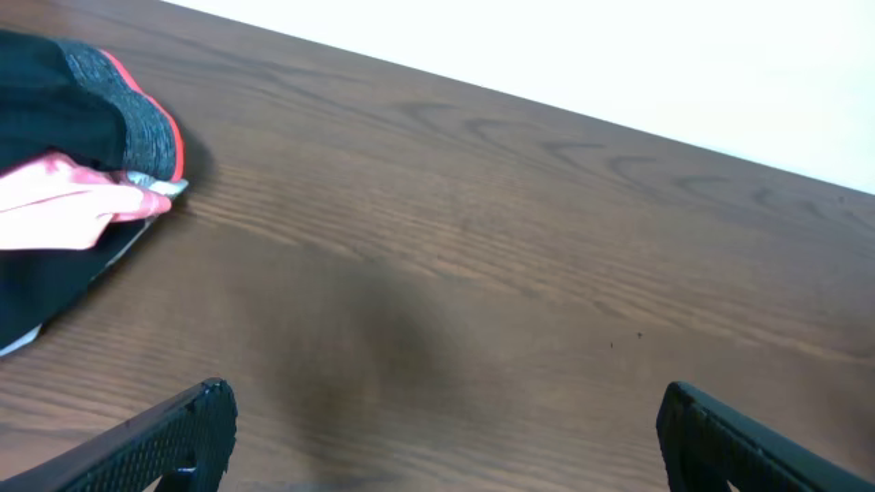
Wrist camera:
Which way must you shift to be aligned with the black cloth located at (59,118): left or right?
left

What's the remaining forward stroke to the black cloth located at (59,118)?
0.228 m

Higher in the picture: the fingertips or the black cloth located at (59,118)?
the black cloth located at (59,118)

